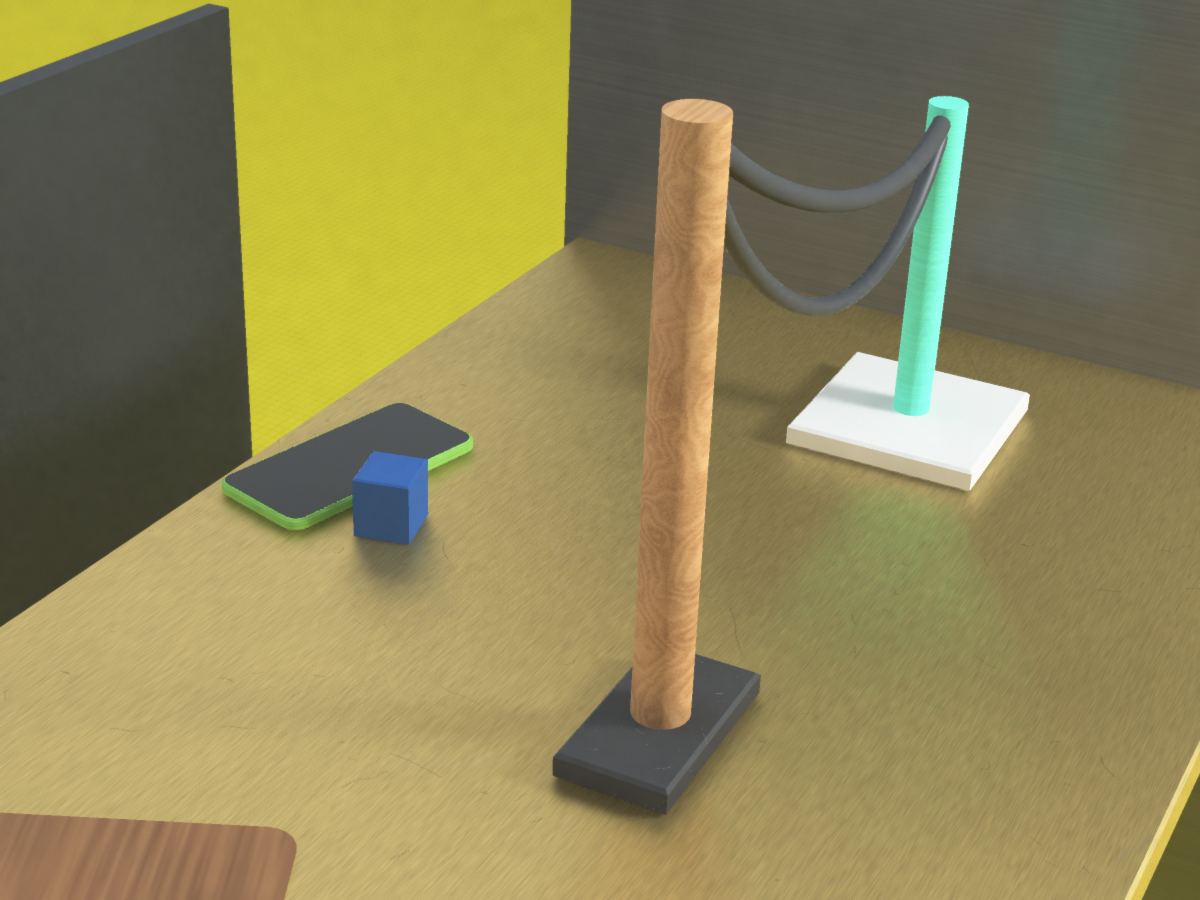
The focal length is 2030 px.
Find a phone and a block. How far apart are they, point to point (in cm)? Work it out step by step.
Phone: pixel (334, 459), depth ~ 121.2 cm
Block: pixel (390, 497), depth ~ 113.2 cm
Gap across the image ~ 4.7 cm
Depth gap = 121.2 - 113.2 = 8.0 cm
Straight-line distance = sqrt(gap across the image**2 + depth gap**2) = sqrt(4.7**2 + 8.0**2) = 9.3 cm
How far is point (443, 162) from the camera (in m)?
3.448
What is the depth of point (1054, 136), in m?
1.331
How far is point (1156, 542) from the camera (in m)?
1.178
